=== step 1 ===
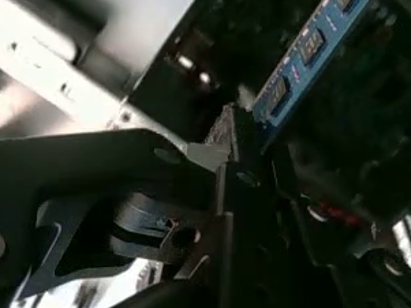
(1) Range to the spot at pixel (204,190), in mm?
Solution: 122
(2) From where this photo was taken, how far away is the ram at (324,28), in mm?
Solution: 152
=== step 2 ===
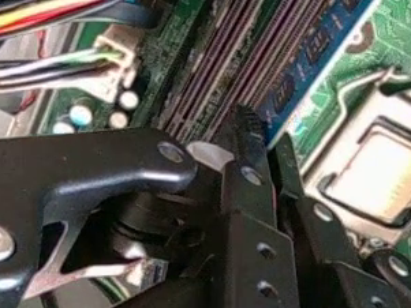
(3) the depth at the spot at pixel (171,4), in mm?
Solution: 169
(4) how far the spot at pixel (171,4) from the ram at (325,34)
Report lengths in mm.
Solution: 48
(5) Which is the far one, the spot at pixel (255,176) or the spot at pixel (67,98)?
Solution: spot at pixel (67,98)
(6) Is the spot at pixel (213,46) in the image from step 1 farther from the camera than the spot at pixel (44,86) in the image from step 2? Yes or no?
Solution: yes
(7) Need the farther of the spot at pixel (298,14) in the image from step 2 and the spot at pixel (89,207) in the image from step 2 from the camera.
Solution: spot at pixel (298,14) in the image from step 2
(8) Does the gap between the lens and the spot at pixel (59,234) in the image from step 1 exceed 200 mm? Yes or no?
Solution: no
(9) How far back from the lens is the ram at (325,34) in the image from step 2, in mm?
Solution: 156
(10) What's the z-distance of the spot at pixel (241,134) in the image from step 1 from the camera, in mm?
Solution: 149
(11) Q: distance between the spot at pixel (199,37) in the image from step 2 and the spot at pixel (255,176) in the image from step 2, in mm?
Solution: 62
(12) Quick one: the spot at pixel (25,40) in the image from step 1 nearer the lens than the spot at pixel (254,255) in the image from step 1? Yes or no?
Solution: no
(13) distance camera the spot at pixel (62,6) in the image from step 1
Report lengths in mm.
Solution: 218
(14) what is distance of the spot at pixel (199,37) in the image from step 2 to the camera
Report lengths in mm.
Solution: 174
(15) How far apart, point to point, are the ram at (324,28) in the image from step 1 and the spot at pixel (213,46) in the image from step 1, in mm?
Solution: 199
